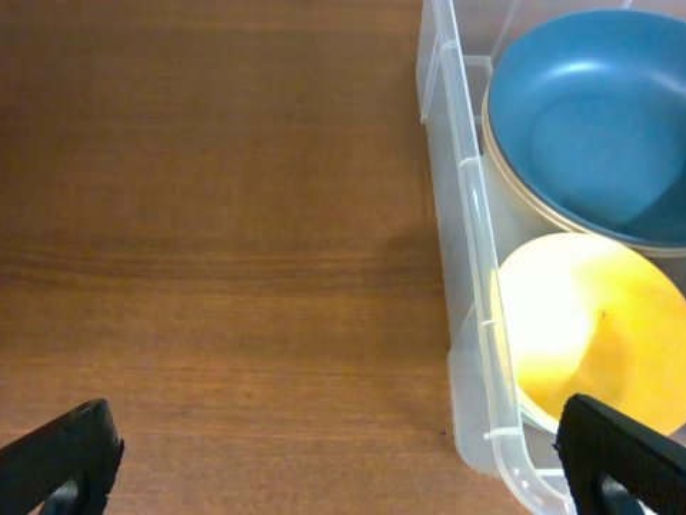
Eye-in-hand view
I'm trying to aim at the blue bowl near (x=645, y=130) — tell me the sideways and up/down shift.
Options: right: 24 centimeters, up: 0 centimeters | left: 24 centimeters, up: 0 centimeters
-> right: 24 centimeters, up: 0 centimeters
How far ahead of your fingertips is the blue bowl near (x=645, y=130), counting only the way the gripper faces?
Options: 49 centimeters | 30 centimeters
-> 30 centimeters
